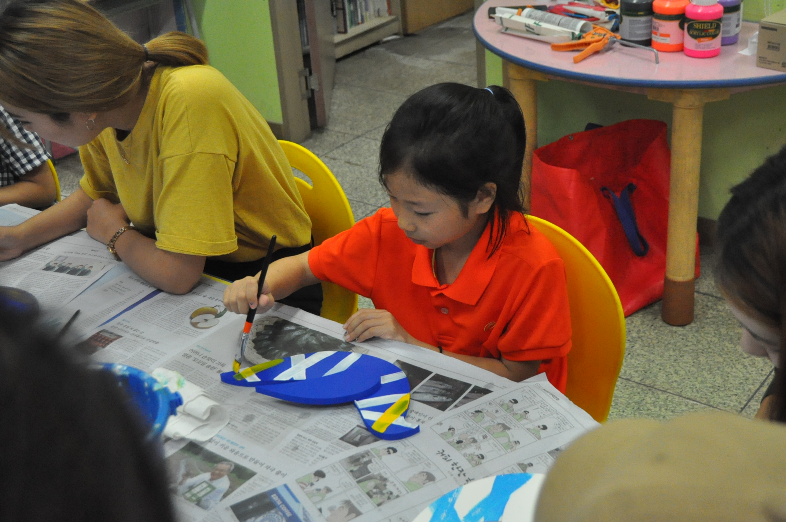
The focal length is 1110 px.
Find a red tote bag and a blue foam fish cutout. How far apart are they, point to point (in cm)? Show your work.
Red tote bag: at (612, 201), depth: about 238.5 cm
Blue foam fish cutout: at (337, 386), depth: about 139.0 cm
Offset in the image plane: about 61.2 cm
Depth offset = 238.5 - 139.0 = 99.5 cm
Straight-line distance = sqrt(offset in the image plane^2 + depth offset^2) = sqrt(61.2^2 + 99.5^2) = 116.8 cm
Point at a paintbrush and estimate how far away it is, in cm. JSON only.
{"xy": [252, 311], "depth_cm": 151.3}
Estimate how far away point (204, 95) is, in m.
1.655
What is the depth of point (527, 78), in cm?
233.6
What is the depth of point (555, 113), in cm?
278.9
